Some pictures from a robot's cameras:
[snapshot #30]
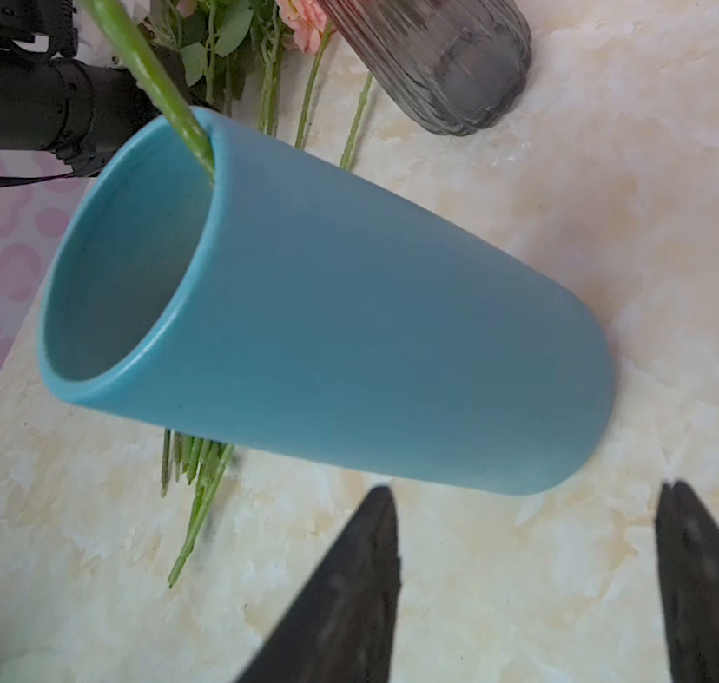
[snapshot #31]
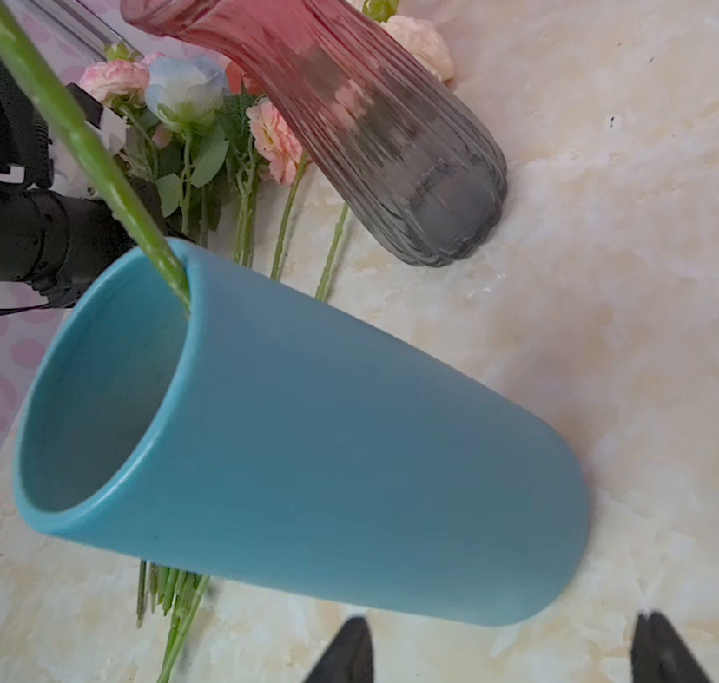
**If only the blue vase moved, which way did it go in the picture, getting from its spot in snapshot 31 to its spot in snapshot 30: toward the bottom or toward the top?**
toward the top

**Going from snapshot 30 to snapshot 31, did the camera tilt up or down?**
up

